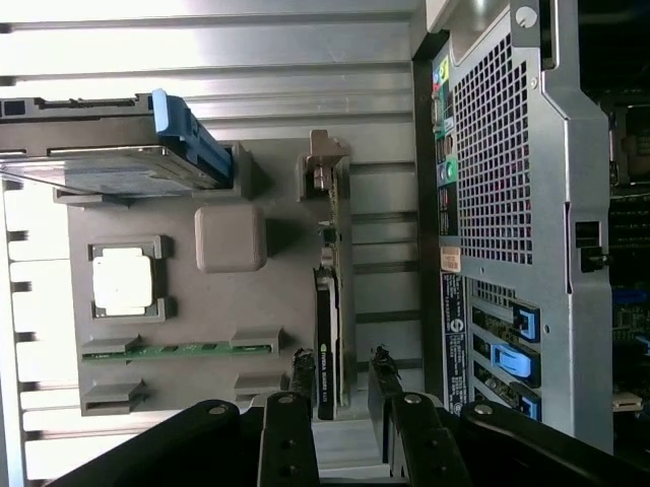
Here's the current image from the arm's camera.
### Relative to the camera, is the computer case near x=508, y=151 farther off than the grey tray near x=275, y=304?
No.

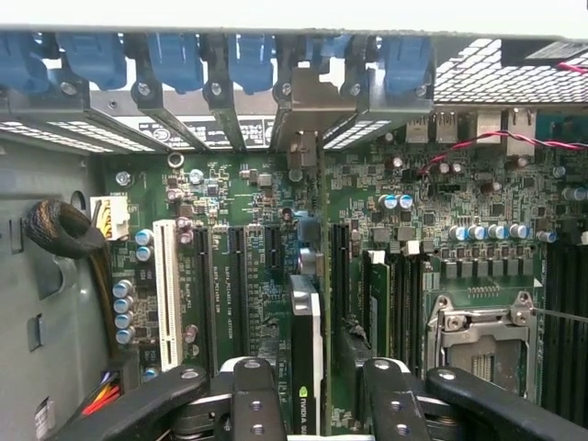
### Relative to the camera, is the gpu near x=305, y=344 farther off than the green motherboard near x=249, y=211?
No.

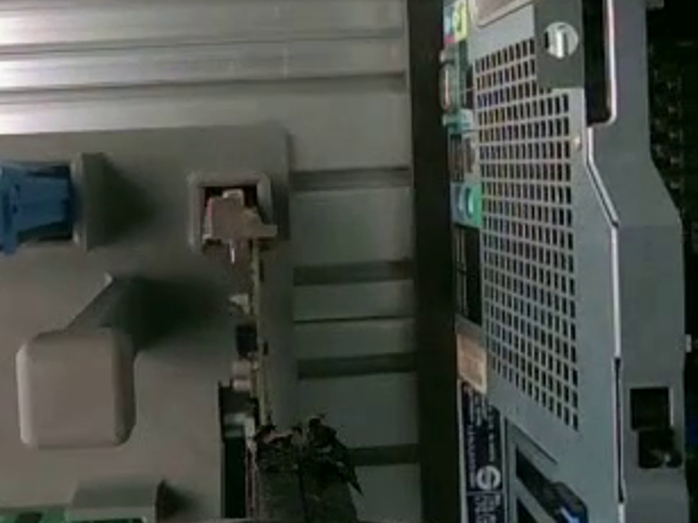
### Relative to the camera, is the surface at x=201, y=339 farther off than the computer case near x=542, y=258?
Yes.

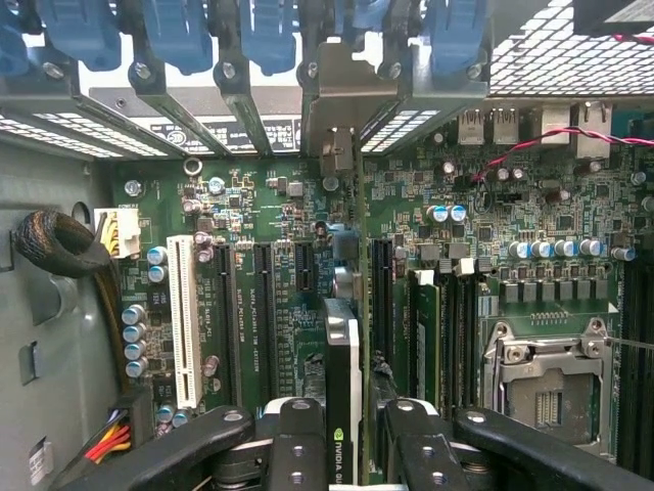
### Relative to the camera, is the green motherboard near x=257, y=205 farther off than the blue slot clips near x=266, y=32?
Yes.

